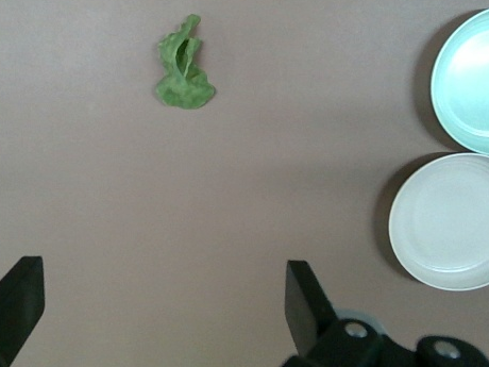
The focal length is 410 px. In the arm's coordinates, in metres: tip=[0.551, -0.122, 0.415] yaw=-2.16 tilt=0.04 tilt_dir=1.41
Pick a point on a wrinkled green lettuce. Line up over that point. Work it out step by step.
Wrinkled green lettuce: pixel (184, 88)
Where the gripper would land: (196, 137)
Error right in the image ≈ -0.013 m
Error up in the image ≈ 0.070 m
Image right, in the arm's axes = (cos(yaw), sin(yaw)) = (cos(-2.16), sin(-2.16)) = (-0.556, -0.831)
Image up, in the arm's axes = (-sin(yaw), cos(yaw)) = (0.831, -0.556)
Move = error right · image right + error up · image up = -0.013 · (-0.556, -0.831) + 0.070 · (0.831, -0.556) = (0.065, -0.028) m
New position = tip + move = (0.551, -0.122) + (0.065, -0.028) = (0.616, -0.150) m
Distance to move = √(0.065² + (-0.028)²) = 0.071 m
Lined up before the move (within 0.02 m)? 0.071 ≥ 0.02, so no
